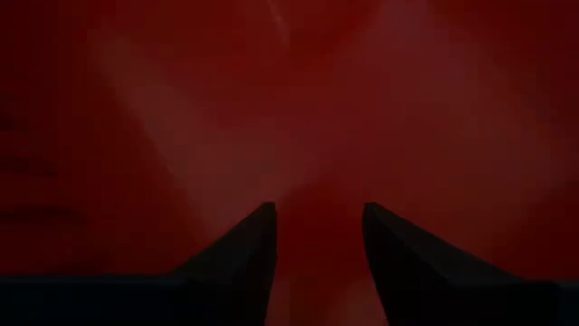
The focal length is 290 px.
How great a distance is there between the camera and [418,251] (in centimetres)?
7.0

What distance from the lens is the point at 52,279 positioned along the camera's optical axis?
0.035 metres

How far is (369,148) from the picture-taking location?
146 mm

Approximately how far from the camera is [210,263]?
0.205ft

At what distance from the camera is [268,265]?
0.290 feet

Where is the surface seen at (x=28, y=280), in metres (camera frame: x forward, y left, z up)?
(0.035, 0.032, -0.014)

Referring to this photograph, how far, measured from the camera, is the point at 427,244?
73 mm

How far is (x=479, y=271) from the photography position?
60mm

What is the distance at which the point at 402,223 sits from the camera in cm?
8.8

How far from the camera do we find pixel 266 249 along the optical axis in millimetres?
84
